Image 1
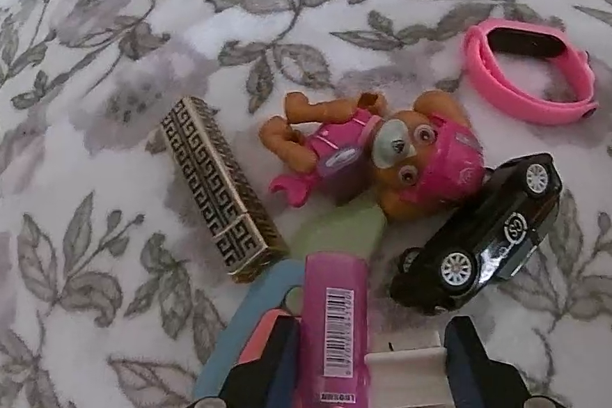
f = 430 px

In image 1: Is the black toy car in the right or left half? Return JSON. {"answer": "right"}
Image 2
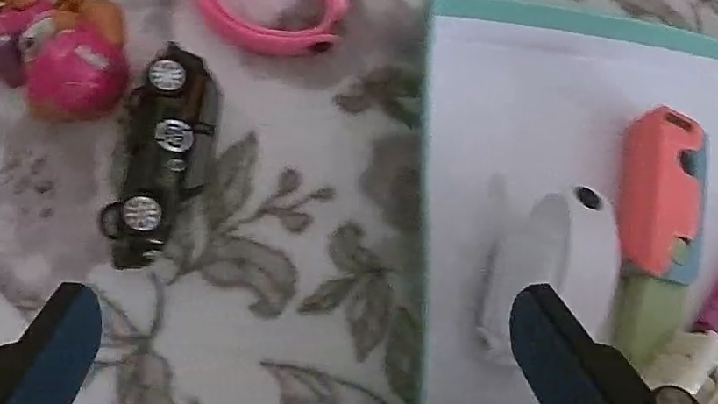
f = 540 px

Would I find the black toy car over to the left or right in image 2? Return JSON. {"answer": "left"}
